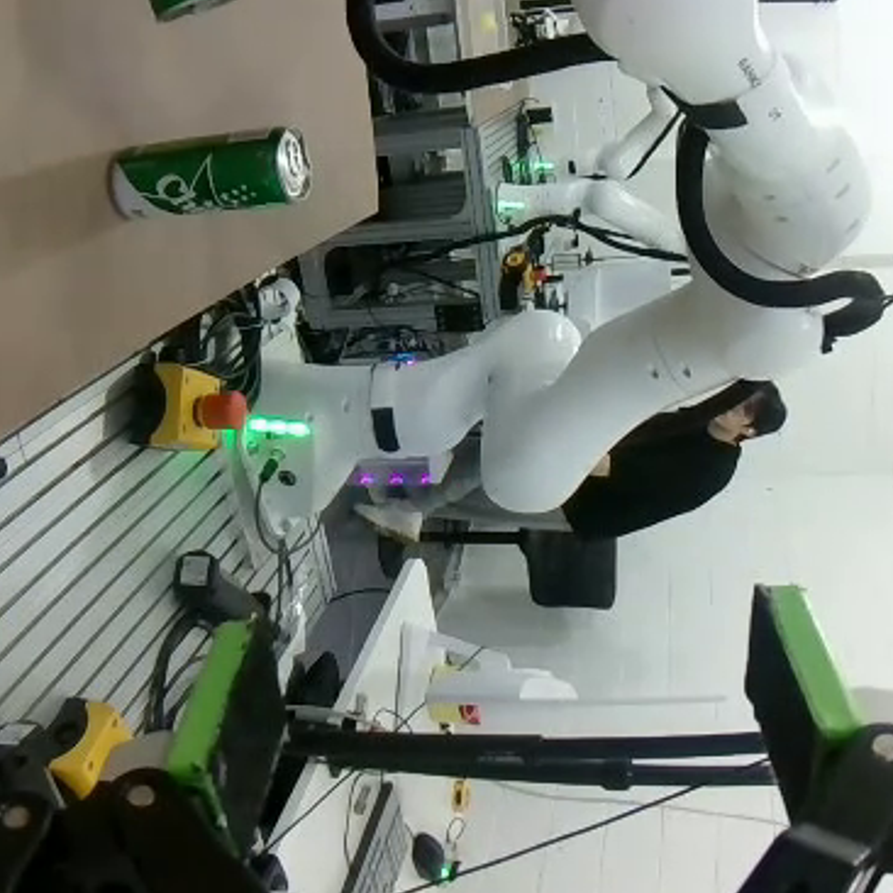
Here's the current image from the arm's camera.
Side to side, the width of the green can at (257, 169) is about 49 mm.
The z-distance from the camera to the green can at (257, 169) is 545 mm.
